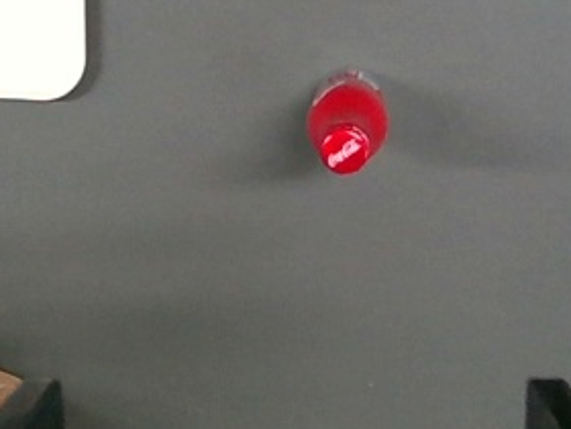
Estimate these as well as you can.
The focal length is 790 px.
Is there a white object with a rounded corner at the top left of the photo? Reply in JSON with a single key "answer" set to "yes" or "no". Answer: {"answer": "yes"}
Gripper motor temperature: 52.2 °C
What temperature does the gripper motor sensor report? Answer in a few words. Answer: 52.2 °C
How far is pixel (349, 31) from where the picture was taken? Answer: 0.582 m
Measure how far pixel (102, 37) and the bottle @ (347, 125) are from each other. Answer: 0.233 m
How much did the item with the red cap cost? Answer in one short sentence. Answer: The photo can't tell us its price.
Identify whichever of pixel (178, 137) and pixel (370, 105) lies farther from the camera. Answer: pixel (178, 137)
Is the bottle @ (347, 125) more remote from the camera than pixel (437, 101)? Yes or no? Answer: no
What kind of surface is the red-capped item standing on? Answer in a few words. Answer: A plain grey surface.
